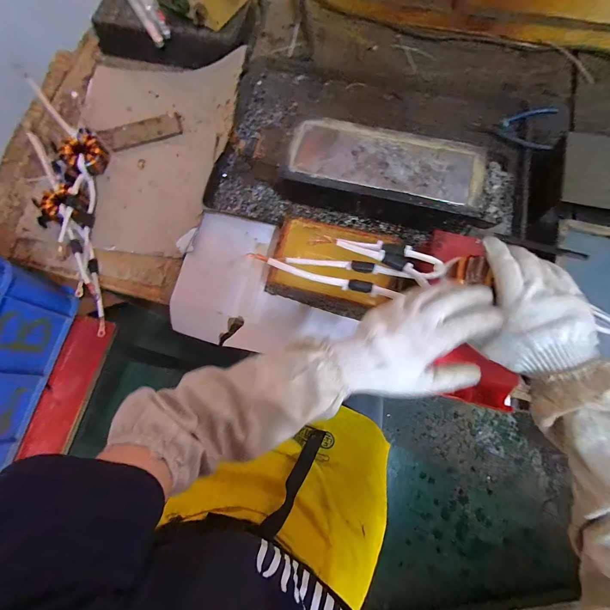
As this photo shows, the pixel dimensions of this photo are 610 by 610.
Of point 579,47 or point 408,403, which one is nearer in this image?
point 579,47

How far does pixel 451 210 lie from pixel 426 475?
3.519 feet

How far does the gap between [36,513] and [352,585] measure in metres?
0.407

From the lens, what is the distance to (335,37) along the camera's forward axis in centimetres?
74.4

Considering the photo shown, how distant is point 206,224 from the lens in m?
0.603

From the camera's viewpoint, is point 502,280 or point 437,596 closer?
point 502,280

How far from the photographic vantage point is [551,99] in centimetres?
69.2

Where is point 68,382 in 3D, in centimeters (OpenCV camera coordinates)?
(-45.4, 14.8, 59.9)

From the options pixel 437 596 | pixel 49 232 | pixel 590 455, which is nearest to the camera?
pixel 590 455

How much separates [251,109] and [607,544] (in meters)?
0.822

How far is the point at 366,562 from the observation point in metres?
0.451

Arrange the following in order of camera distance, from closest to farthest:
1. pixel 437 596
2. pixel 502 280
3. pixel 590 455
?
pixel 590 455 → pixel 502 280 → pixel 437 596

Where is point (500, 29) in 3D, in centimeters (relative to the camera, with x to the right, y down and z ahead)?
(45.3, -64.0, 72.2)

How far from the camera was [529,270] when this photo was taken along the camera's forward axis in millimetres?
327

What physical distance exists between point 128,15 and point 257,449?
3.190 ft

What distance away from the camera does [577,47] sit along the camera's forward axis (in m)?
0.708

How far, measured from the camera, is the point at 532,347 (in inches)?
11.82

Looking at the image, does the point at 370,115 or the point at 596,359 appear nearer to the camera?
the point at 596,359

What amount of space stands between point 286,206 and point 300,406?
0.430 meters

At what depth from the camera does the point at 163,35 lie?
0.686 metres

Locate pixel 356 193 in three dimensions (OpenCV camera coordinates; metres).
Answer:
(0.086, -0.188, 0.522)

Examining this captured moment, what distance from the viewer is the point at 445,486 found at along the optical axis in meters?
1.173

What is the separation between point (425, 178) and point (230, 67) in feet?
1.644
